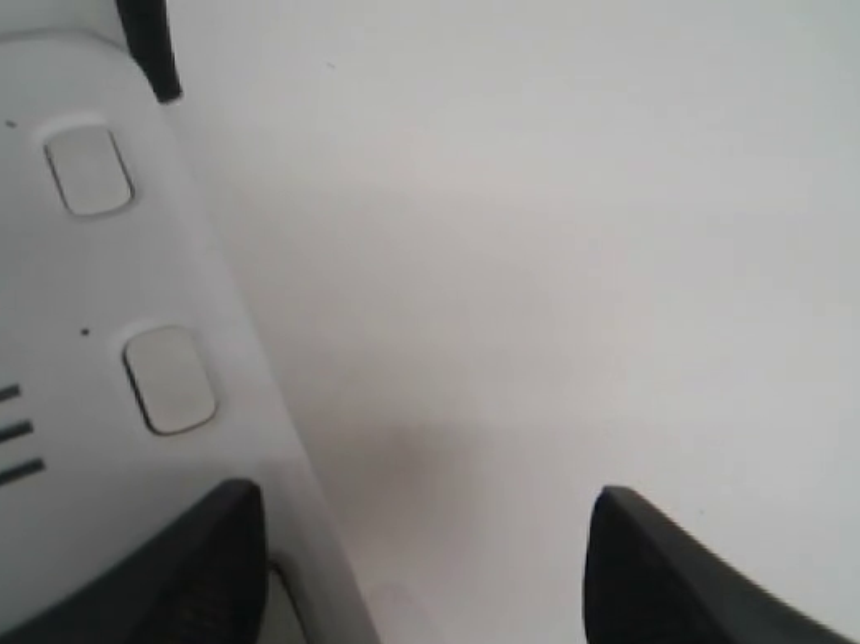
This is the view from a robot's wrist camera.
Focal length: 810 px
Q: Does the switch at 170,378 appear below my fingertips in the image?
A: No.
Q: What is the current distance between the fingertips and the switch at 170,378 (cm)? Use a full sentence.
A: Measured at the fingertips, my distance to the switch at 170,378 is 5.0 centimeters.
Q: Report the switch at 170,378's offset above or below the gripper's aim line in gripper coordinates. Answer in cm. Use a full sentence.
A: For the arm to point straight at the switch at 170,378, its up/down shift in the gripper frame is 2.8 centimeters up.
